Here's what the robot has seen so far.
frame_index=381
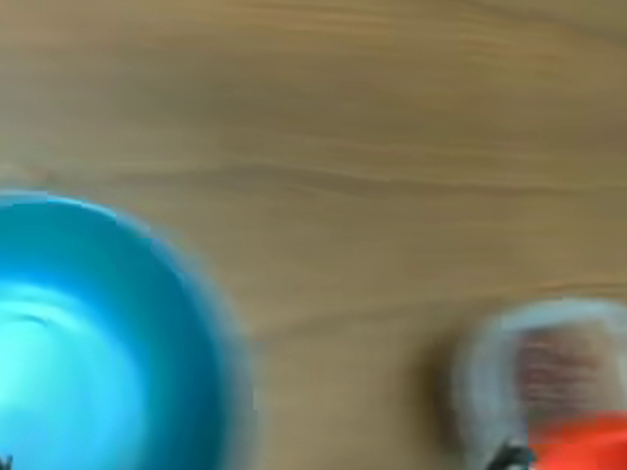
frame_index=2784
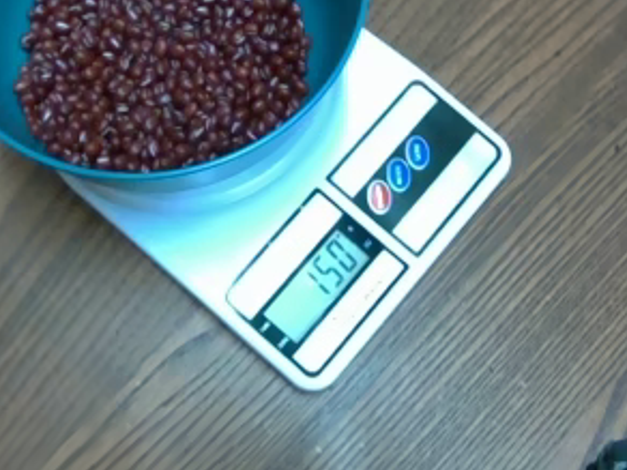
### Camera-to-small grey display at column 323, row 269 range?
The small grey display at column 323, row 269 has a depth from the camera of 31.6cm.

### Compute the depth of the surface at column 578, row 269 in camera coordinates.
The depth of the surface at column 578, row 269 is 34.0cm.

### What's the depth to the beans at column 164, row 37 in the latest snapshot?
The beans at column 164, row 37 in the latest snapshot has a depth from the camera of 30.6cm.

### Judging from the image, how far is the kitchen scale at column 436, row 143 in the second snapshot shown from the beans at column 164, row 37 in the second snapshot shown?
distance from the kitchen scale at column 436, row 143 in the second snapshot shown to the beans at column 164, row 37 in the second snapshot shown is roughly 13.4cm

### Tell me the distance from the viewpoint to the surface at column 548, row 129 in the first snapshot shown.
In camera coordinates, the surface at column 548, row 129 in the first snapshot shown has a depth of 64.4cm.

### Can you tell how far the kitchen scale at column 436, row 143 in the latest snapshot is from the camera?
The kitchen scale at column 436, row 143 in the latest snapshot sits 33.4cm from the camera.

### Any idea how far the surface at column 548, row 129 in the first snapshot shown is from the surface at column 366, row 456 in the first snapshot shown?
The surface at column 548, row 129 in the first snapshot shown and the surface at column 366, row 456 in the first snapshot shown sit about 35.5cm from each other.

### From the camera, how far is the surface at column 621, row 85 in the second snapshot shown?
Measured from the camera, the surface at column 621, row 85 in the second snapshot shown is 36.8cm away.

